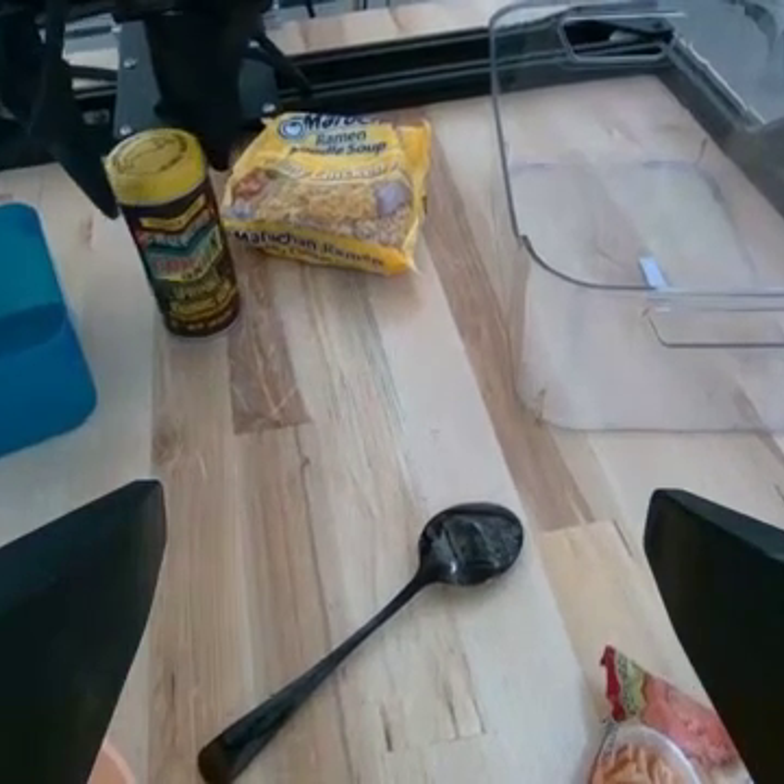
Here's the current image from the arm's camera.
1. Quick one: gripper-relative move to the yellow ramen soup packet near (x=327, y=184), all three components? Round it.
You'd move 2 centimeters to the left, 3 centimeters up and 35 centimeters forward.
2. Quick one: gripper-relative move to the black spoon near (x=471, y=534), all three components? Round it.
You'd move 5 centimeters to the right, 11 centimeters down and 18 centimeters forward.
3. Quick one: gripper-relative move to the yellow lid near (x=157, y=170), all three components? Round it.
You'd move 10 centimeters to the left, 4 centimeters up and 26 centimeters forward.
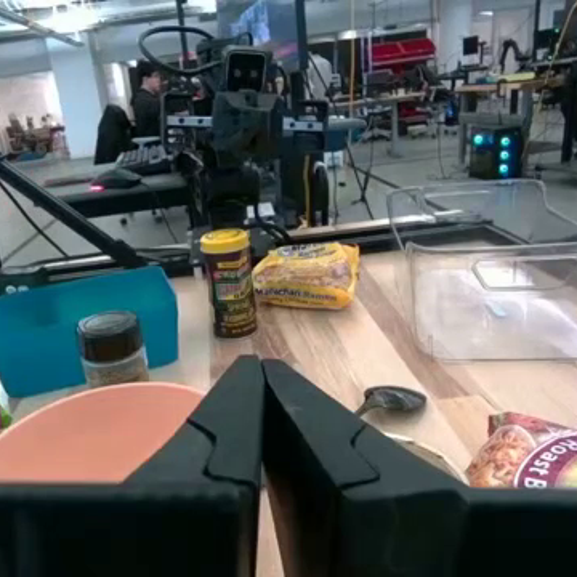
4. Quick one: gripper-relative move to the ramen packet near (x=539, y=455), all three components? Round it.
You'd move 16 centimeters to the right, 12 centimeters down and 12 centimeters forward.
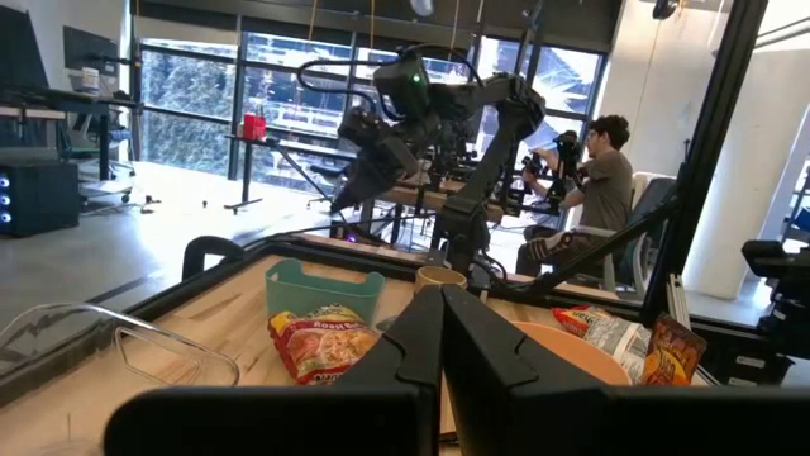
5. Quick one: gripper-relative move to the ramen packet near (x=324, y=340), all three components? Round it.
You'd move 10 centimeters to the left, 19 centimeters down and 26 centimeters forward.
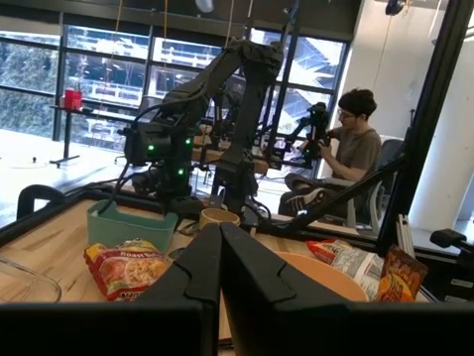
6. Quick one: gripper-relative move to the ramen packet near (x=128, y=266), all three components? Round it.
You'd move 10 centimeters to the left, 19 centimeters down and 26 centimeters forward.
